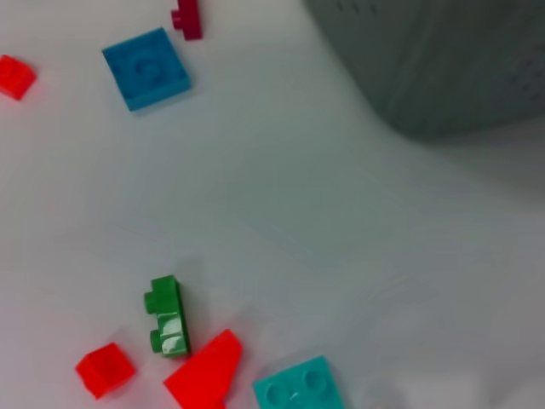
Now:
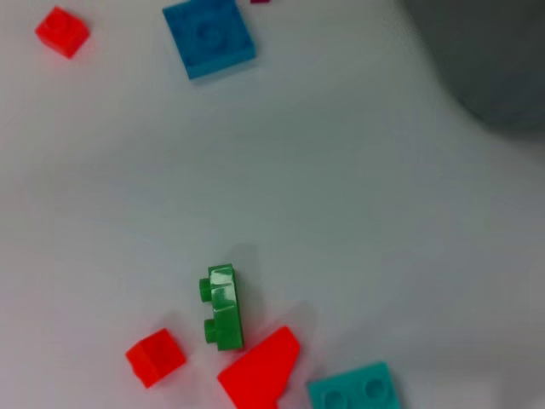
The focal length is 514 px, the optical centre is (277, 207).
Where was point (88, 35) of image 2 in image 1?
[36, 78]
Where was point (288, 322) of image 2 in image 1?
[230, 327]
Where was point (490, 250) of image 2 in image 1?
[417, 245]
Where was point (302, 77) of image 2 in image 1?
[236, 102]
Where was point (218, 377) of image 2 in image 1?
[164, 382]
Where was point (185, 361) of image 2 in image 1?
[134, 373]
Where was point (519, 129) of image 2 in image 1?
[434, 135]
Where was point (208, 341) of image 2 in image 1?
[154, 351]
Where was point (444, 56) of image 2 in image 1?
[359, 74]
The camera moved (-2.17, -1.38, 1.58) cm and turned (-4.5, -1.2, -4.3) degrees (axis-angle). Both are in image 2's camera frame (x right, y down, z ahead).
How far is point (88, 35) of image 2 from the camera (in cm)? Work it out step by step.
Match in image 1: (36, 78)
Lens distortion: small
Corrected for the turn = (36, 78) rotated by (4.5, 1.2, 4.3) degrees = (55, 18)
Shift in x = 55 - 88 = -33 px
Pixels from centre = 55 - 277 = -222 px
Depth = (focal length × move right - pixels from centre × move ahead) / shift = (514 × (-2.17) - (-222) × 1.58) / (-33) = (-1115.38 - (-350.76)) / (-33) = -764.62 / (-33) = 23.2 cm
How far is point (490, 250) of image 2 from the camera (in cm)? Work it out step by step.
Match in image 1: (417, 245)
Lens distortion: small
Corrected for the turn = (417, 245) rotated by (4.5, 1.2, 4.3) degrees = (426, 216)
Shift in x = 426 - 490 = -64 px
Pixels from centre = 426 - 277 = 149 px
Depth = (focal length × move right - pixels from centre × move ahead) / shift = (514 × (-2.17) - 149 × 1.58) / (-64) = (-1115.38 - 235.42) / (-64) = -1350.8 / (-64) = 21.1 cm
